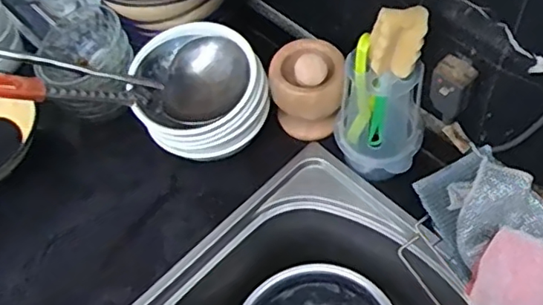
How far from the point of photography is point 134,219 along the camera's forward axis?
785mm

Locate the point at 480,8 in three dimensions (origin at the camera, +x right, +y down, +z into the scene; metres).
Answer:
(0.208, -0.143, 0.552)

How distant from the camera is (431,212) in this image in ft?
1.81

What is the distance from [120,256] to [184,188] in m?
0.12

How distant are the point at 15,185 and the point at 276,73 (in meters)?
0.40

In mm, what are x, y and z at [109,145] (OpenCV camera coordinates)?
(-233, -11, 864)

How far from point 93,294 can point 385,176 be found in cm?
38.7

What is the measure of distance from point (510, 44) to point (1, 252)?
664 mm

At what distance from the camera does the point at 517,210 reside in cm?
53.7

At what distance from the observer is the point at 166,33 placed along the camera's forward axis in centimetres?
76.6

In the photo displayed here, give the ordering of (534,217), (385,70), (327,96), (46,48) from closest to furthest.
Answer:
(534,217) → (385,70) → (327,96) → (46,48)

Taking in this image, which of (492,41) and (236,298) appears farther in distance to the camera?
(236,298)

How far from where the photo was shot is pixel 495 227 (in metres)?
0.54

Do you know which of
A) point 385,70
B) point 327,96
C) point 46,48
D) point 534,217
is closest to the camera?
point 534,217

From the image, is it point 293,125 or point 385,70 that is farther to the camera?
point 293,125

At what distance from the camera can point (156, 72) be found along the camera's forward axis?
765 millimetres

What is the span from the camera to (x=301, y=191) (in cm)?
77.4

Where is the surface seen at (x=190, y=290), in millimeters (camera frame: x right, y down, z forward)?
(-98, 169, 733)

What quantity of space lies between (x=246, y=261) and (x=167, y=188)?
0.481 ft

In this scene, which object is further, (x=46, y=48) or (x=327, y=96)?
(x=46, y=48)

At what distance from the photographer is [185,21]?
76.4 centimetres

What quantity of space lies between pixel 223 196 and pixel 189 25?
9.00 inches

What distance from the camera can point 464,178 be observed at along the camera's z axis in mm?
543
